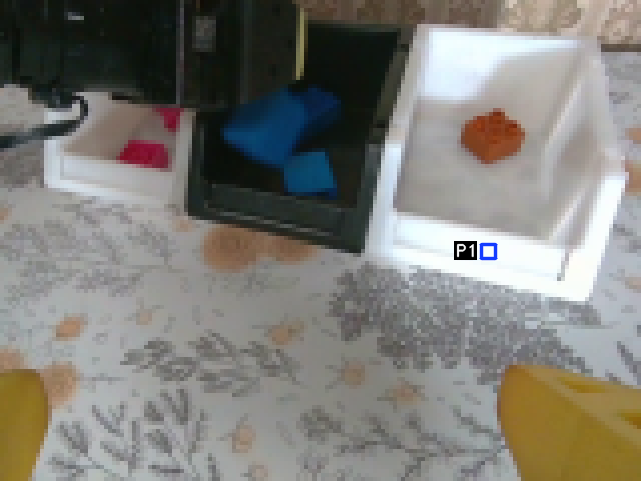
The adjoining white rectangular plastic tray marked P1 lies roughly 204mm from the fingertips.
